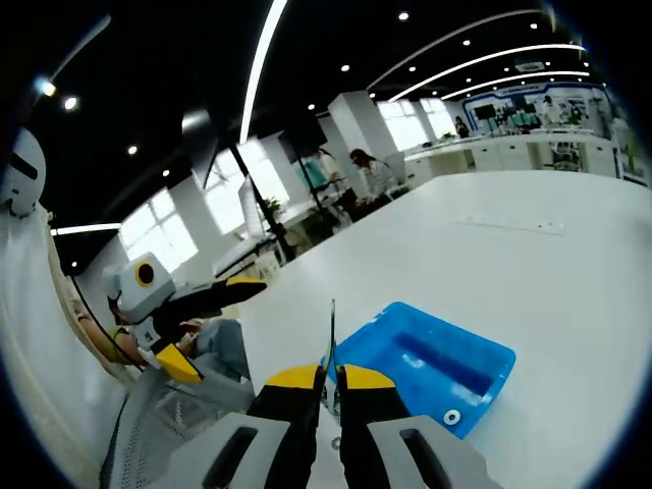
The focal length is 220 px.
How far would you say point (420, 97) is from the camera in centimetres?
449.2

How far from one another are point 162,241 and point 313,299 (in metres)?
4.38

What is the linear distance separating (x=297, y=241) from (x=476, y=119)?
6.49 metres

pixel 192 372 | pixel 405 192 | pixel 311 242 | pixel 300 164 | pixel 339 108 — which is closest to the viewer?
pixel 192 372

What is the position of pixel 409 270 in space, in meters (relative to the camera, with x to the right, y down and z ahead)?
(0.156, 0.018, 0.398)

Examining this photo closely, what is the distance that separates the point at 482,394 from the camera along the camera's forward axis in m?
0.14

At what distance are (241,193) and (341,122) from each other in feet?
12.25

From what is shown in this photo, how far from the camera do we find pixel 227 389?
25.3 centimetres

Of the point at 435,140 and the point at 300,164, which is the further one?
the point at 435,140

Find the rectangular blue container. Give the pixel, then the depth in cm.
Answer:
[438, 357], 20.2 cm

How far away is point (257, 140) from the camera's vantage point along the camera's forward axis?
3749 millimetres

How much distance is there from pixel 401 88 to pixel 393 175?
3.72 metres

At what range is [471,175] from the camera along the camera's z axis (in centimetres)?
79.7

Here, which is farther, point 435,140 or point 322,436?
point 435,140

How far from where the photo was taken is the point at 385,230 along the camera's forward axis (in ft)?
2.10

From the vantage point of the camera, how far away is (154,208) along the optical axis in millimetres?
3150

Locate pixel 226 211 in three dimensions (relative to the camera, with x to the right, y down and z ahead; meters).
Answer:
(-1.980, -0.971, 3.781)

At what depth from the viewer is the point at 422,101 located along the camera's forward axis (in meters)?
4.55
